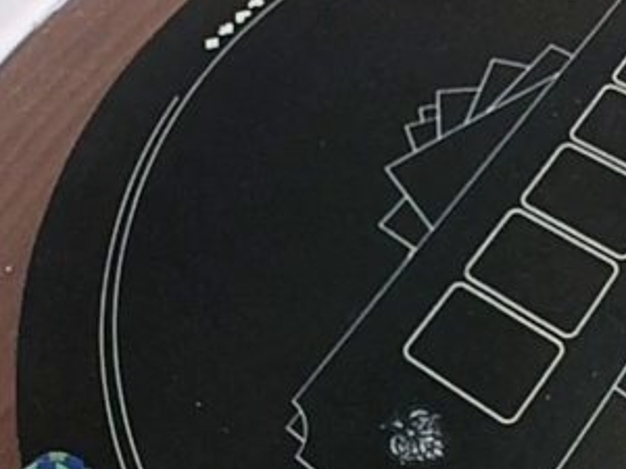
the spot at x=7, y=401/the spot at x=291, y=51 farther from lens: The spot at x=291, y=51
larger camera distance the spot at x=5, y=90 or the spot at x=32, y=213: The spot at x=5, y=90
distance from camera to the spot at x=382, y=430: 22.4 cm
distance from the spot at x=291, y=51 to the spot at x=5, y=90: 18.6 cm
